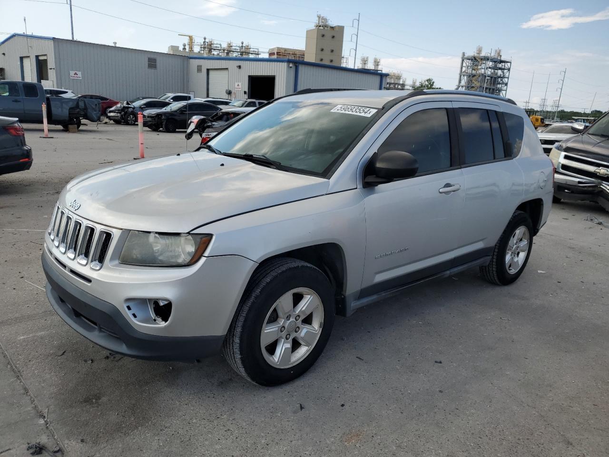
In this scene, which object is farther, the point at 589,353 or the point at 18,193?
the point at 18,193

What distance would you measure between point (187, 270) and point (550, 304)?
12.1 feet

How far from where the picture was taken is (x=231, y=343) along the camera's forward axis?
2.71 metres

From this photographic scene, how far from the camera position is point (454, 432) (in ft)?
8.74

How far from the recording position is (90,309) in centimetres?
258

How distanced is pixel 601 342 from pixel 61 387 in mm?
3988

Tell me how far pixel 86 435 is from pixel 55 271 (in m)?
0.98

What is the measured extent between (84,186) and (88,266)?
0.70 m

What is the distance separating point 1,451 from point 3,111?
1965cm

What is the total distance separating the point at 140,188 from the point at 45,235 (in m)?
0.93

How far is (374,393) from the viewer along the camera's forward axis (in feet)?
9.78

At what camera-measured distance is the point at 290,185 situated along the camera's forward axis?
2945mm

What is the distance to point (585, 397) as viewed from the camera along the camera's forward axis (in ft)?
10.1

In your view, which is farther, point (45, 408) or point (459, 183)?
point (459, 183)

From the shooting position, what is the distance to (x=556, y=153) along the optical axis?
9477 mm

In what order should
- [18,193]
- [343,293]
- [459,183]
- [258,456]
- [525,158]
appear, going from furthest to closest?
[18,193], [525,158], [459,183], [343,293], [258,456]

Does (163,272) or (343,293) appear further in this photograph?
(343,293)

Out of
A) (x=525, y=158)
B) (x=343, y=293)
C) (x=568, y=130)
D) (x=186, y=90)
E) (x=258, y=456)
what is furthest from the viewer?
(x=186, y=90)

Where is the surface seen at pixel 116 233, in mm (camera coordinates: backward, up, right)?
(-2521, -29, -983)

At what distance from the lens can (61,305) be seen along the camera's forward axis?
297 centimetres

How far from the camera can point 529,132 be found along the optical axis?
4973 mm

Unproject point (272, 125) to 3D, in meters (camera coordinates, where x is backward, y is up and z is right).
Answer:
(-3.93, 0.84, -0.26)

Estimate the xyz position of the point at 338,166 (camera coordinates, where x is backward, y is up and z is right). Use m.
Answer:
(-3.16, 0.40, 0.23)
